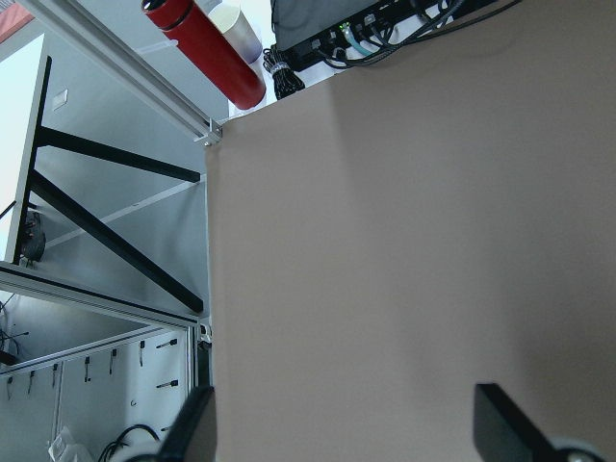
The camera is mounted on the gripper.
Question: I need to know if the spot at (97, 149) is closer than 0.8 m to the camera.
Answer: No.

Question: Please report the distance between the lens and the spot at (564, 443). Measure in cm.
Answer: 36.6

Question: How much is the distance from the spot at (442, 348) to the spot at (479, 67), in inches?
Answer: 12.9

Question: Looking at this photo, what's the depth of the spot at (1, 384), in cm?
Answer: 190.1

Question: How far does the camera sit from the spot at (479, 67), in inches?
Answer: 20.7

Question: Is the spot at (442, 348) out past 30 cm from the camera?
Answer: Yes.

